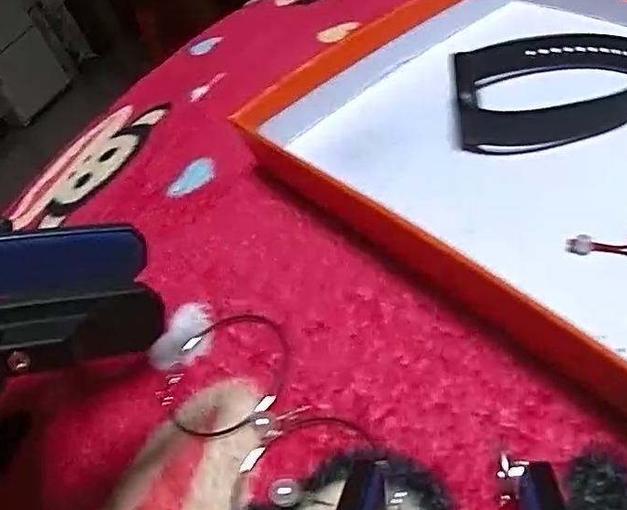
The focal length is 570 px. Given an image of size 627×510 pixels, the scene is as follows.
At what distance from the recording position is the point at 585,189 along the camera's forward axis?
179 mm

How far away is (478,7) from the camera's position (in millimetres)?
297

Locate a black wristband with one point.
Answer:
(567, 98)

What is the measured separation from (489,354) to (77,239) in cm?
12.7

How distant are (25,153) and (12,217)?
3561 mm

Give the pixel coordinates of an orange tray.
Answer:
[382,196]

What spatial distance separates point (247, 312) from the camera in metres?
0.209

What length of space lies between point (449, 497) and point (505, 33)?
9.63 inches

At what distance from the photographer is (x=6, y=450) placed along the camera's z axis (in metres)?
0.223

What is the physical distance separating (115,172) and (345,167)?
20.0cm

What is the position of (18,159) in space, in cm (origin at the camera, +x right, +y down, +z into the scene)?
(-203.0, -68.5, 344.5)

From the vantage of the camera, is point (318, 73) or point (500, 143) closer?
point (500, 143)

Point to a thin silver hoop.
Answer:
[261, 381]

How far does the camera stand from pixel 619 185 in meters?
0.175

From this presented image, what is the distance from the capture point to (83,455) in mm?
197

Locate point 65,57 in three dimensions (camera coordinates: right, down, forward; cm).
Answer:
(-211.8, -163.8, 419.1)

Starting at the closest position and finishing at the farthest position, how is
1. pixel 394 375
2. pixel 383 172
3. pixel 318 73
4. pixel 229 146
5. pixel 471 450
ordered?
1. pixel 471 450
2. pixel 394 375
3. pixel 383 172
4. pixel 318 73
5. pixel 229 146

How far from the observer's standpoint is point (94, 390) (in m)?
0.219

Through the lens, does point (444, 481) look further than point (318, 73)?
No

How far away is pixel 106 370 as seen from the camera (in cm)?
22.4
